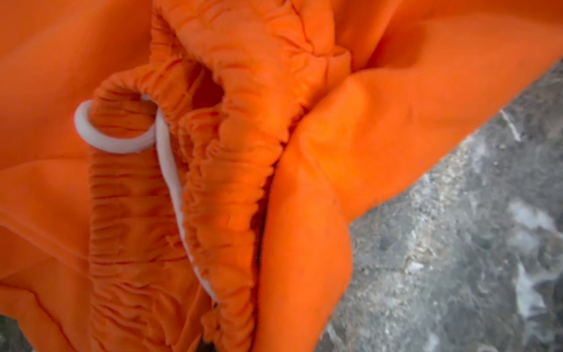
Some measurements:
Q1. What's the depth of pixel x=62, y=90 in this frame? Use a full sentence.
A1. The z-distance from the camera to pixel x=62, y=90 is 11 centimeters.

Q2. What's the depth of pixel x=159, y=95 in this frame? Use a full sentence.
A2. The z-distance from the camera to pixel x=159, y=95 is 9 centimeters.

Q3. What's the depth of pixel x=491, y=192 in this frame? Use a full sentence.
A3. The z-distance from the camera to pixel x=491, y=192 is 12 centimeters.

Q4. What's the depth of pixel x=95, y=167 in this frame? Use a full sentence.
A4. The z-distance from the camera to pixel x=95, y=167 is 10 centimeters.

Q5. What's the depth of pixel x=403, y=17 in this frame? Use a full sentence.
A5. The z-distance from the camera to pixel x=403, y=17 is 10 centimeters.

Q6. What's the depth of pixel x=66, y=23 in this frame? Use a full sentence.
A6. The z-distance from the camera to pixel x=66, y=23 is 11 centimeters.

